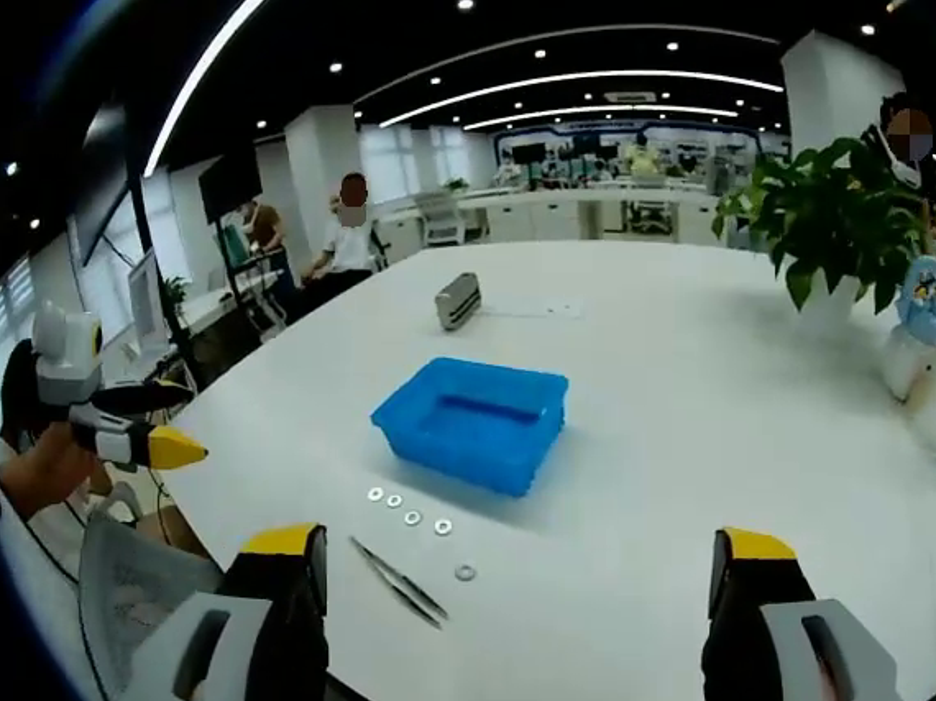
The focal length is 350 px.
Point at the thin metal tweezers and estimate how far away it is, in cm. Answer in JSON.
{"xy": [416, 600], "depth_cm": 22.2}
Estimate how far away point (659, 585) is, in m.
0.206
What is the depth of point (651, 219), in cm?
296.7
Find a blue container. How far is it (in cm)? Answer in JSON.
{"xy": [481, 424], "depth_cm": 39.4}
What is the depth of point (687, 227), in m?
2.350
